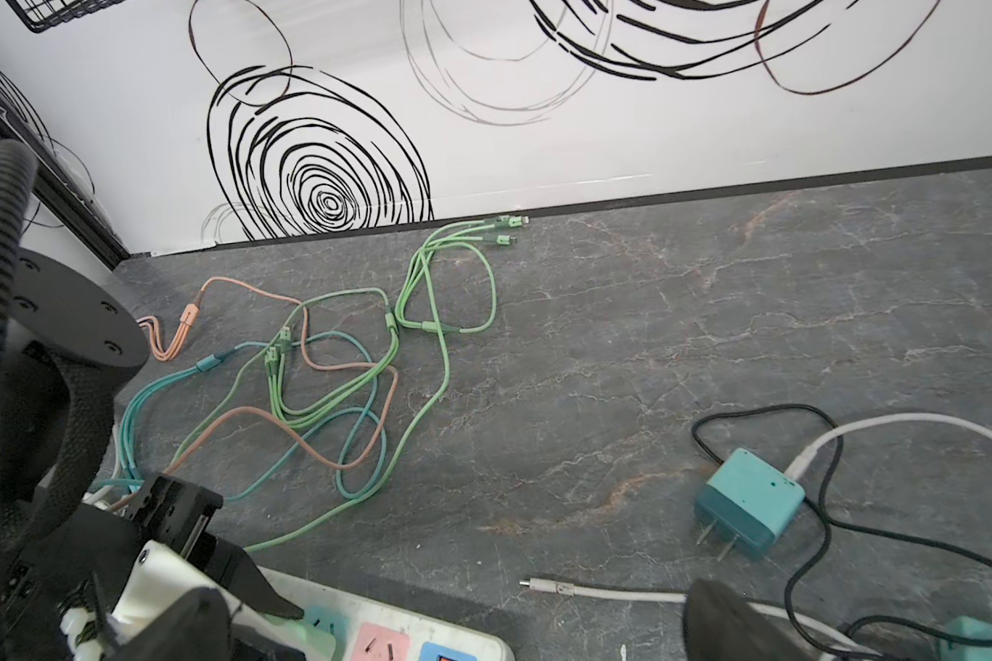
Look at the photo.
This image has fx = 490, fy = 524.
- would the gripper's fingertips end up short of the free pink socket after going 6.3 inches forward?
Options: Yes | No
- No
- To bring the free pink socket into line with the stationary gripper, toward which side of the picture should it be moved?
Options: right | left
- right
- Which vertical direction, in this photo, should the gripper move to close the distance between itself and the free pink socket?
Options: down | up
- down
